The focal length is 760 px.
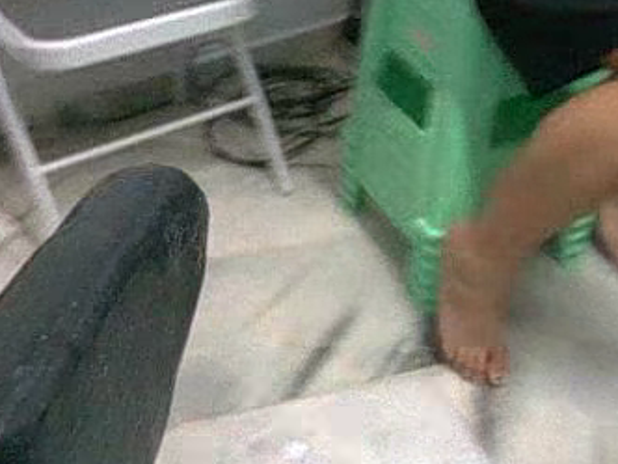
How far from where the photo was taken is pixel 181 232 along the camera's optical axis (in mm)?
92

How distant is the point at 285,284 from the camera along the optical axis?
1203mm

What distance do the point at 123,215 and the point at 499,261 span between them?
922mm

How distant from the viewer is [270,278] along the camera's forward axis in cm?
121.3

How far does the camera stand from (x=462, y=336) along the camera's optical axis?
106.8 cm

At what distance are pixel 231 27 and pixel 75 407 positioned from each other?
125.7 cm

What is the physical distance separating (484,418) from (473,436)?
0.03 metres

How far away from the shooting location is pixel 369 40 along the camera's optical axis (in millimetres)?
1146

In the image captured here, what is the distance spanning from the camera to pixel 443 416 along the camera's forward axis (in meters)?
1.03

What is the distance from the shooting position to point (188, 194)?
3.76 inches

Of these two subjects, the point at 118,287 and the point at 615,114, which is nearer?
the point at 118,287

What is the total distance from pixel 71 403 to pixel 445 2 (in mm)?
960

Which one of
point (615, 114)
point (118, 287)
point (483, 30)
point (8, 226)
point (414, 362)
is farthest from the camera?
point (8, 226)

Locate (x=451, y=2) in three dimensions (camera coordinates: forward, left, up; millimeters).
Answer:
(945, -182, 294)

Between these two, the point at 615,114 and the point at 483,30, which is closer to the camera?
the point at 615,114

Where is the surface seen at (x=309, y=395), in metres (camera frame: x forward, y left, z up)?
(1.055, -0.004, -0.221)

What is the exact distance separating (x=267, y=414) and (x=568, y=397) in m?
0.42

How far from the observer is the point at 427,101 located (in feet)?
3.42

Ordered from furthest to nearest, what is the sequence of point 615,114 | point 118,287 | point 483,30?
point 483,30, point 615,114, point 118,287

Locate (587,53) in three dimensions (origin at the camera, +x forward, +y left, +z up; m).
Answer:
(0.781, -0.300, 0.192)

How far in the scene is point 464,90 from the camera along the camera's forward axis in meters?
0.96

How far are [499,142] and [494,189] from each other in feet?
0.43

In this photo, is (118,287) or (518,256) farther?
(518,256)
